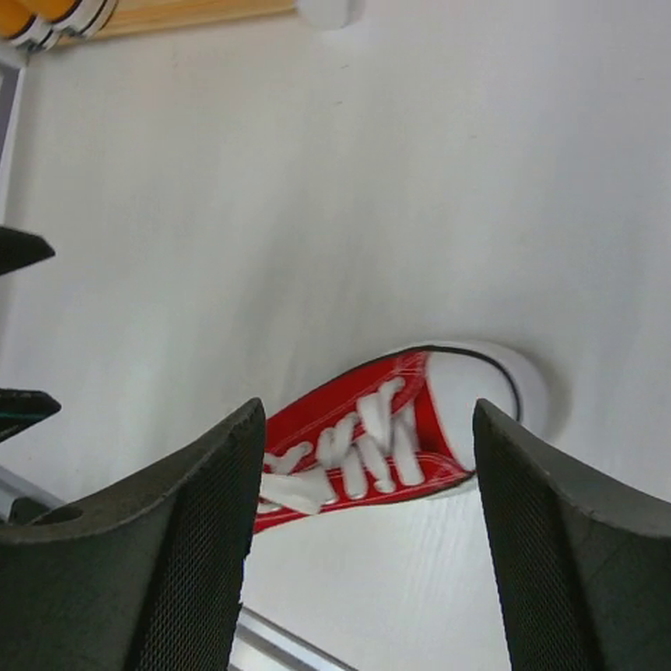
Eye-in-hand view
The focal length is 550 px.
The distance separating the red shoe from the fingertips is 14.7 centimeters.
